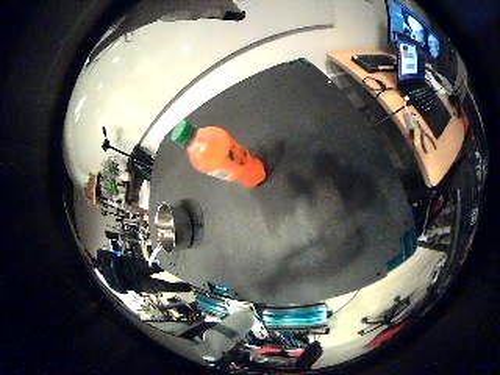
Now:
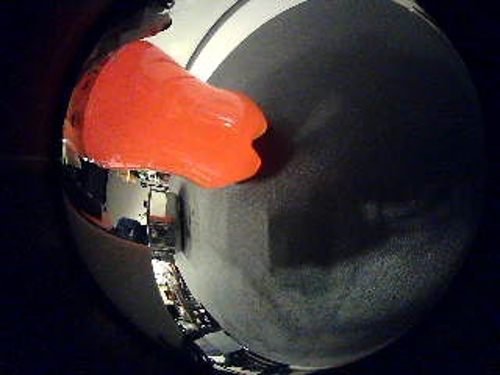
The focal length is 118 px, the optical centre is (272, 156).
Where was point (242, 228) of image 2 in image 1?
[241, 199]
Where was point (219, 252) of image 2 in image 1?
[230, 215]
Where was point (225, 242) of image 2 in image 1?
[234, 208]
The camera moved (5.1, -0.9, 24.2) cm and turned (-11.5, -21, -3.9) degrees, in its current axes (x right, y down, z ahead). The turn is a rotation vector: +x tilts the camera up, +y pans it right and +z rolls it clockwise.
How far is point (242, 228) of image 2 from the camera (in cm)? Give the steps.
Match in image 1: (241, 199)
Lens distortion: too large to triangulate
Depth ≈ 8.5 cm
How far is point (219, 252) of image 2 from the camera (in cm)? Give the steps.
Match in image 1: (230, 215)
Lens distortion: too large to triangulate
Depth ≈ 9.6 cm
